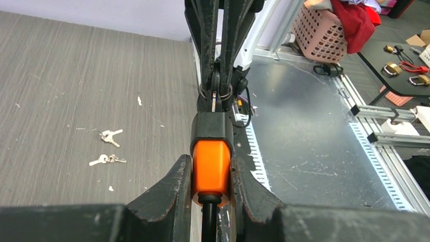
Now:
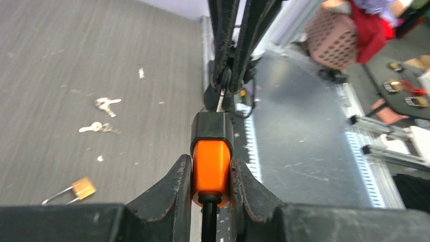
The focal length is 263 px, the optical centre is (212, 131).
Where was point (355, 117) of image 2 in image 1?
[357, 107]
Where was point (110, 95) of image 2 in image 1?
[113, 127]
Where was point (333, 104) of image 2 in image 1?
[332, 97]
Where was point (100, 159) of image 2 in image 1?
[111, 189]
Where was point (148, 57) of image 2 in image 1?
[145, 84]
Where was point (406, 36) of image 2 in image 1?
[403, 15]
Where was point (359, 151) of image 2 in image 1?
[366, 141]
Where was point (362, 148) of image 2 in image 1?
[369, 136]
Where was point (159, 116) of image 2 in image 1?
[162, 138]
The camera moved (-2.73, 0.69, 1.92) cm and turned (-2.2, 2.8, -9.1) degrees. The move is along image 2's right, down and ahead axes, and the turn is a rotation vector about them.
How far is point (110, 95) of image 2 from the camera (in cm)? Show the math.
Same point in image 1: (113, 127)
Lens distortion: small
Corrected for the turn = (113, 127) rotated by (2.2, -2.8, 9.1) degrees = (101, 100)
Parallax in x = 101 - 110 = -9 px, too small to triangulate
Depth by eye ≈ 53.8 cm
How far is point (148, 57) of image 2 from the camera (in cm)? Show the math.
Same point in image 1: (145, 84)
Lens distortion: small
Corrected for the turn = (145, 84) rotated by (2.2, -2.8, 9.1) degrees = (140, 62)
Parallax in x = 140 - 148 = -8 px, too small to triangulate
Depth by eye ≈ 64.1 cm
